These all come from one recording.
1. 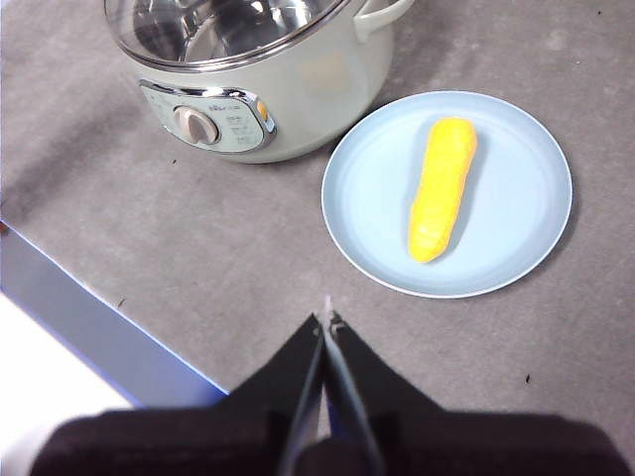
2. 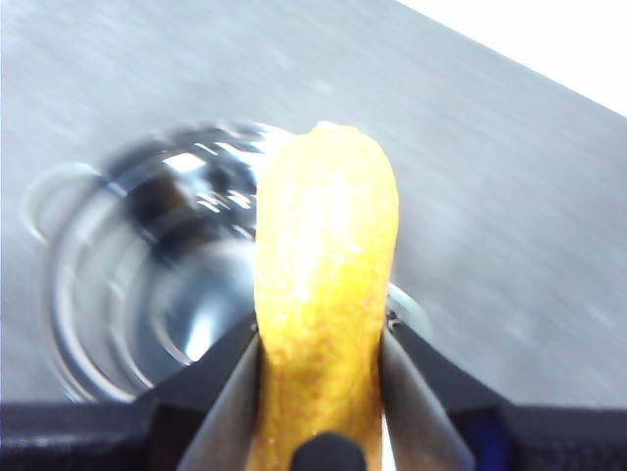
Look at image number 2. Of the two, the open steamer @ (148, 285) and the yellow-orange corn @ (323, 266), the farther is the open steamer.
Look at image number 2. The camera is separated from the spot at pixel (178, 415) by 7.5 centimetres.
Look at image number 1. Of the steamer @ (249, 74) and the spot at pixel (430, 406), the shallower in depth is the spot at pixel (430, 406).
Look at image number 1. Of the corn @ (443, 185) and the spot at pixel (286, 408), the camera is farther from the corn @ (443, 185).
